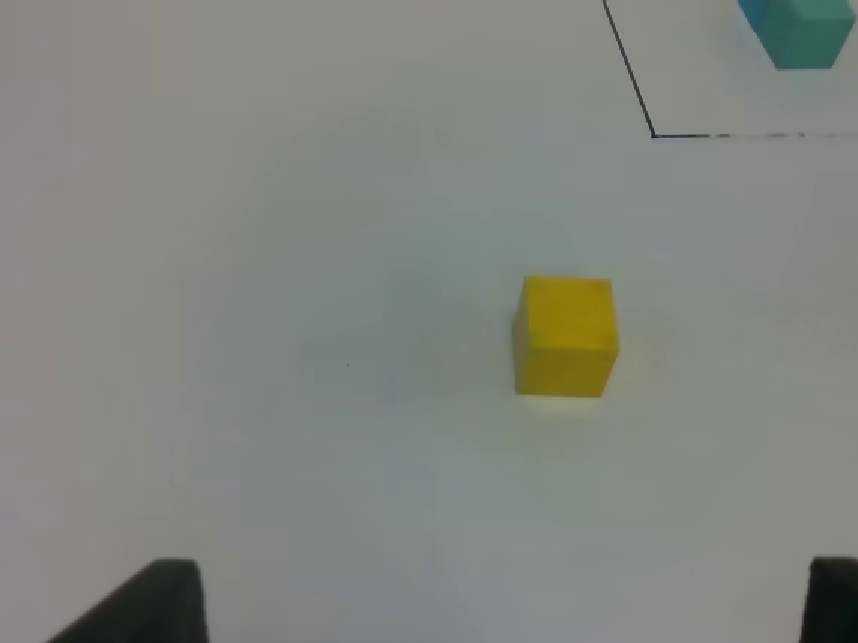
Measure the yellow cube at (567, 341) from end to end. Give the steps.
Physical span ≈ 5.4 cm
Edges: (567, 277), (567, 395)
Span in the image = 395 - 277 = 118 px
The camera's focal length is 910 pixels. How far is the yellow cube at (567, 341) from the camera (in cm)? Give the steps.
Distance from the camera = focal length × physical span / span in the image = 910 × 5.4 / 118 = 41.6 cm
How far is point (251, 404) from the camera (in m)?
0.404
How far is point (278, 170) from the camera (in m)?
0.499
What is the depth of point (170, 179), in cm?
48.7
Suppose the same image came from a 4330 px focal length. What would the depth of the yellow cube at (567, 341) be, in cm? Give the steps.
Distance from the camera = focal length × physical span / span in the image = 4330 × 5.4 / 118 = 198.2 cm
